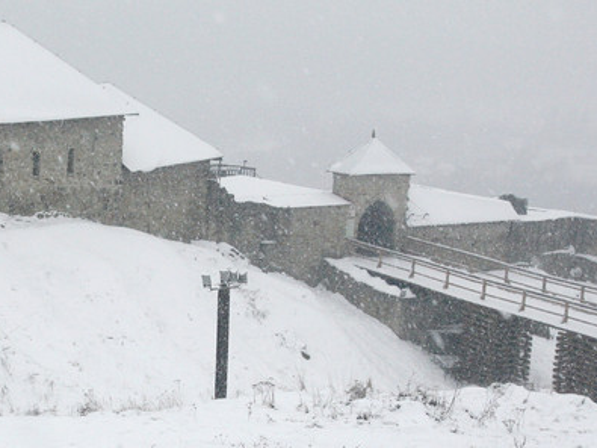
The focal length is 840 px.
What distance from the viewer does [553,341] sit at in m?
31.3

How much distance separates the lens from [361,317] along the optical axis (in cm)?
2940

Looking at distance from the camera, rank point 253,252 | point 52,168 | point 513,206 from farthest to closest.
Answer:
point 513,206, point 253,252, point 52,168

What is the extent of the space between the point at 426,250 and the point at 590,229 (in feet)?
35.2

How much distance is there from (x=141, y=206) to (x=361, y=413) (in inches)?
724

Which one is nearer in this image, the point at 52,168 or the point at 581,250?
the point at 52,168

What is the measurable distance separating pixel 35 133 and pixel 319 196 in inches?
458

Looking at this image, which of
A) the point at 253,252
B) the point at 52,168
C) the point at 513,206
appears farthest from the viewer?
the point at 513,206

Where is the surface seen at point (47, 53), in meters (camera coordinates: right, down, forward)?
(-8.60, -5.90, 28.19)

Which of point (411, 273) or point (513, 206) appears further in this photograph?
point (513, 206)

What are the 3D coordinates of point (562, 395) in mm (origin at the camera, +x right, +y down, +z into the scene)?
(3854, 2558, 13563)

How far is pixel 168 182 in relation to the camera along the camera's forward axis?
2943cm

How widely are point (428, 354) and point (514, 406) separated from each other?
1603 centimetres

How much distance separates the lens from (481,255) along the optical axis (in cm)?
3575

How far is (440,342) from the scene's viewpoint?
28.6 meters

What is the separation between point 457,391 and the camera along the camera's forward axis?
43.7ft

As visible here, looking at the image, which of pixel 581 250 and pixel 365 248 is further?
pixel 581 250

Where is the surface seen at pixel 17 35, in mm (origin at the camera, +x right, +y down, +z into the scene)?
(-9622, -6524, 27974)

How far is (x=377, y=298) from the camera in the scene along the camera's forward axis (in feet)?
96.2

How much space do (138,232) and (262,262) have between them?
5.07 meters

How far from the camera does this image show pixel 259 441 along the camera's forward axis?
10271 mm

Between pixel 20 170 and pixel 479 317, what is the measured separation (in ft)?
48.9

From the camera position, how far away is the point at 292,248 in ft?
101
